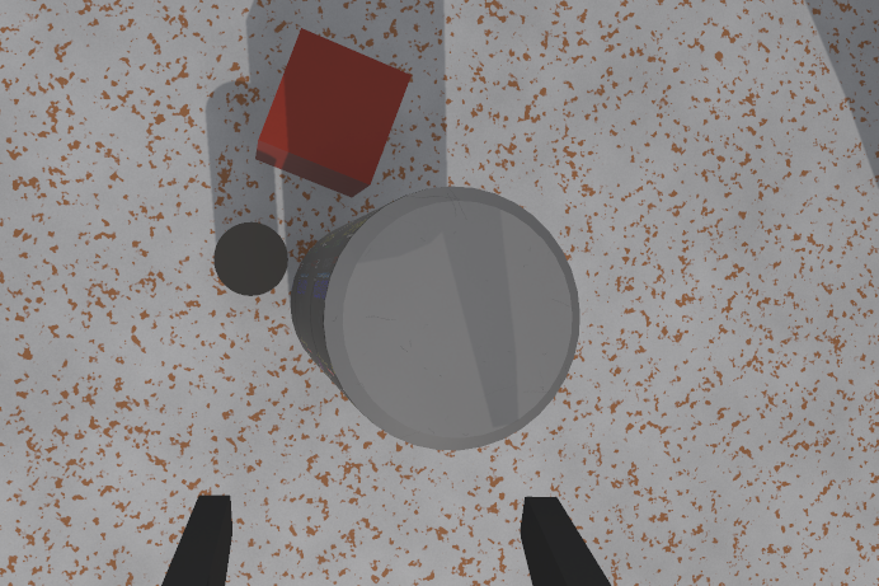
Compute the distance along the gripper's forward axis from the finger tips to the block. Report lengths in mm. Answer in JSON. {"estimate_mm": 129}
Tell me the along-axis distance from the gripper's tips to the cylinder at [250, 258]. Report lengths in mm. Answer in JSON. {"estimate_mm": 102}
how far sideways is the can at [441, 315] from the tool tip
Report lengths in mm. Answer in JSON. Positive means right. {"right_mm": 17}
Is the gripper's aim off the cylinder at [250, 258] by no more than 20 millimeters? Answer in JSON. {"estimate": false}
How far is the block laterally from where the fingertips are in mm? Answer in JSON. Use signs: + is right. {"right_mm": -10}
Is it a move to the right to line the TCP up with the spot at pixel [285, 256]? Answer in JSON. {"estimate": false}
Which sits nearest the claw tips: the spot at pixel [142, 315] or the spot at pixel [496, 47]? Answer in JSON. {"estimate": "spot at pixel [142, 315]"}
